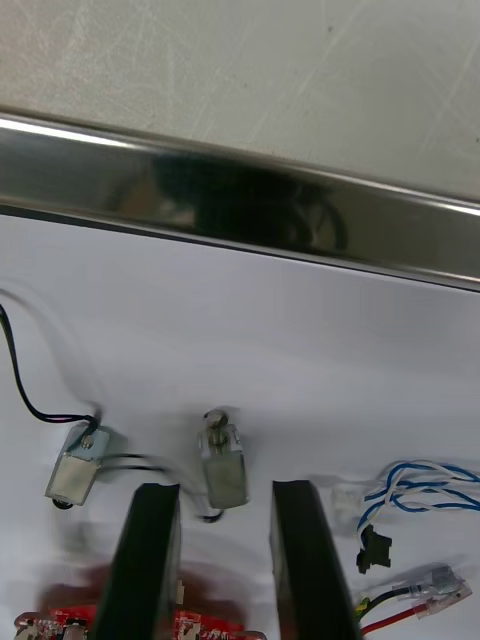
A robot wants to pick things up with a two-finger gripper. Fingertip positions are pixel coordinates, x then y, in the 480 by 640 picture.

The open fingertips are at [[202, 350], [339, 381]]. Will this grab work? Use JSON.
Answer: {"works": false, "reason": "misses"}

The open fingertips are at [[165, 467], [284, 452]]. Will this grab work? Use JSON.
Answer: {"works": true}

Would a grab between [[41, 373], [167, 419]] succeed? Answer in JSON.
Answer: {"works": false, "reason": "misses"}

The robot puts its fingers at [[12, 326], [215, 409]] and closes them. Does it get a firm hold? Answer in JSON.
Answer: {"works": false, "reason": "misses"}

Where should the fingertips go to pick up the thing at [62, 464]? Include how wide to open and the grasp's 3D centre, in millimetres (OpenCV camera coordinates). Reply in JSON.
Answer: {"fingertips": [[19, 439], [137, 476]], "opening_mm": 34, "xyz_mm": [-43, 42, 111]}

